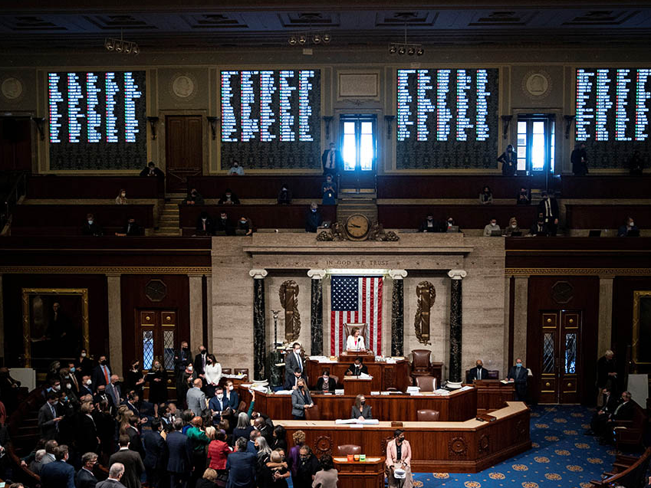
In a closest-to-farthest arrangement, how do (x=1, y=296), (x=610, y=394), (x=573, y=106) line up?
(x=610, y=394), (x=1, y=296), (x=573, y=106)

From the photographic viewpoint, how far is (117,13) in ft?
60.6

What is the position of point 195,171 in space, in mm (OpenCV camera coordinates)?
(-4004, -2252, 21855)

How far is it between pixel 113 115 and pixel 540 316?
550 inches

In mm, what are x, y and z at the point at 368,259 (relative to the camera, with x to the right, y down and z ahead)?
(1029, 367, 16844)

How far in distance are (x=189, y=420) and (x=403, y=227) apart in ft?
29.4

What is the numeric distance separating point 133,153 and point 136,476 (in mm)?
14039

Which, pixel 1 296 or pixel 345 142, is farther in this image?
pixel 345 142

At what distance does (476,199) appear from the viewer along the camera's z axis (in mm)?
19638

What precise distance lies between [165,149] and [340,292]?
8298mm

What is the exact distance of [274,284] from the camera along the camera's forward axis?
56.6 ft

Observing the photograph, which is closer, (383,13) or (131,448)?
(131,448)

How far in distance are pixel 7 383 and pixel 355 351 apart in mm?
7318

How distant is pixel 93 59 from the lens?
71.2ft

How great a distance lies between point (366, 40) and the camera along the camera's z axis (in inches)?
820

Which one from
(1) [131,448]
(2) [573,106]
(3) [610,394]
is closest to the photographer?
(1) [131,448]

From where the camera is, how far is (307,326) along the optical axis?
1719 cm

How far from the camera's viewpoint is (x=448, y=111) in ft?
69.9

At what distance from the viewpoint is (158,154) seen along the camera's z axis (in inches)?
863

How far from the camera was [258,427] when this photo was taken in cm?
1112

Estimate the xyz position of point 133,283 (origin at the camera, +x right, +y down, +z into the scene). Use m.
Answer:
(-4.75, 0.99, 17.55)

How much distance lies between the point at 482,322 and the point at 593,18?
8.91 meters
